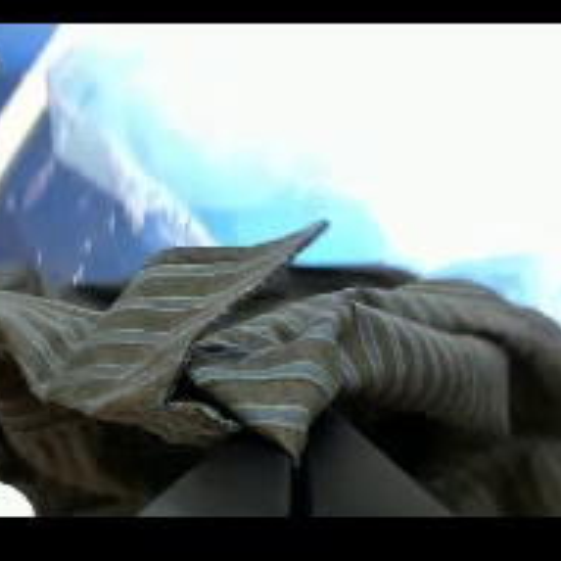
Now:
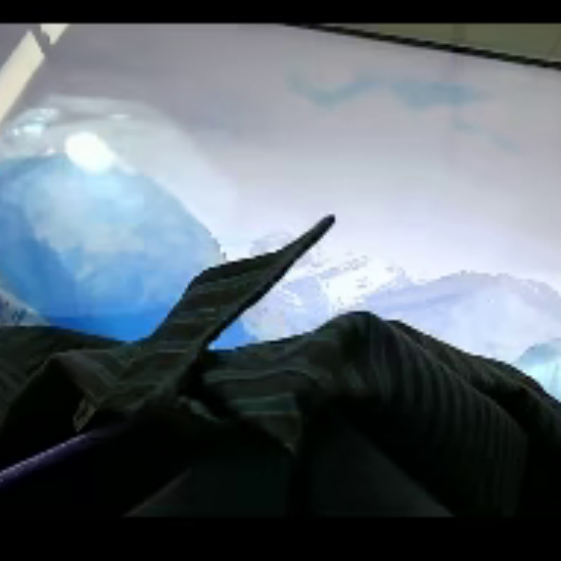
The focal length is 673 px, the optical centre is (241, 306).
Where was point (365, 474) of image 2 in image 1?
on the gripper
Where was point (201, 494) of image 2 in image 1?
on the gripper
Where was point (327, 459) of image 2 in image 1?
on the gripper
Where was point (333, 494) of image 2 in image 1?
on the gripper
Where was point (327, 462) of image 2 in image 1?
on the gripper
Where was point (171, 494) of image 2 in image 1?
on the gripper
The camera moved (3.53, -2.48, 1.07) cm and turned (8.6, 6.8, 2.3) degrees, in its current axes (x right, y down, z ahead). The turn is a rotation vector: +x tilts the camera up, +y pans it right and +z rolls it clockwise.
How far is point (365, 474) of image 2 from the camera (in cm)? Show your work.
Same point in image 1: it moves with the camera, so can't triangulate
Depth ≈ 11.6 cm
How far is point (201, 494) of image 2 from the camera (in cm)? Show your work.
Same point in image 1: it moves with the camera, so can't triangulate
Depth ≈ 10.8 cm
